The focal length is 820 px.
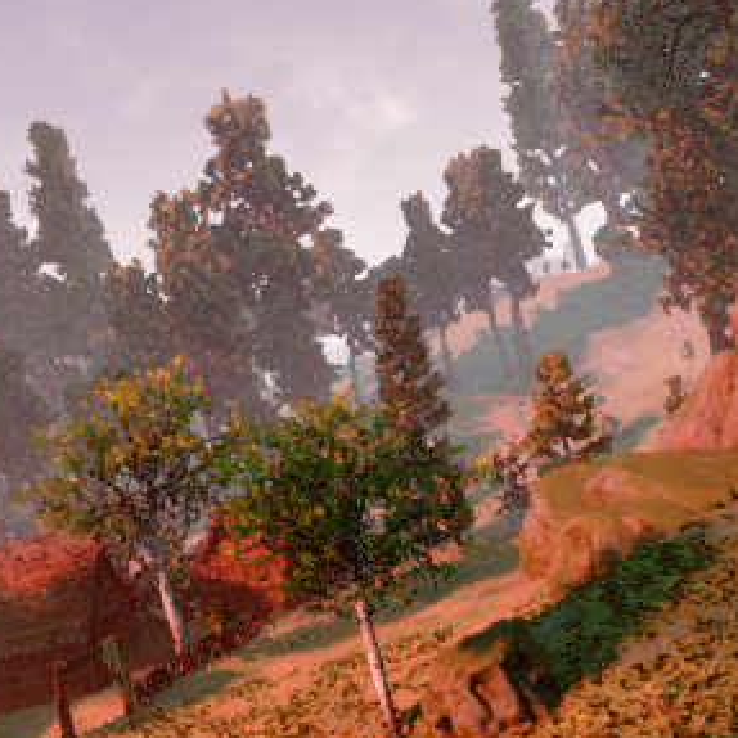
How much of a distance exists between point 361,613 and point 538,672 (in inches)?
212

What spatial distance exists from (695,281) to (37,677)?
209 feet

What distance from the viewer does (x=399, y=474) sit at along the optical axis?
25.7 m

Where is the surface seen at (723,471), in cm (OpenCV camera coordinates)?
(1481, 452, 3499)

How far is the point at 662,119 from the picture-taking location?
8315cm

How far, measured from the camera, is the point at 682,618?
23.3 metres

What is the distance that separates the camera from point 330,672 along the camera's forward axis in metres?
35.6

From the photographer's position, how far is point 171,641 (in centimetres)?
4648

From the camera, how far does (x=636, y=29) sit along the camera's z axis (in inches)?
3224

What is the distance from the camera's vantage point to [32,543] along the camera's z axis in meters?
68.9

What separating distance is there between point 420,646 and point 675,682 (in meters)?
17.0

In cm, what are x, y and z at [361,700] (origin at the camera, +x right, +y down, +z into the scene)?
(-34, 1251, 2977)

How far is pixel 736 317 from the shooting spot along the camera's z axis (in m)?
49.6

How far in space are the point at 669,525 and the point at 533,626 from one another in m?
7.34

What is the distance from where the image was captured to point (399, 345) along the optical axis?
254ft

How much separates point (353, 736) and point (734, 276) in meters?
61.4

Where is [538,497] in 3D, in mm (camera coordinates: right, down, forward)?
(8606, 6818, 42208)
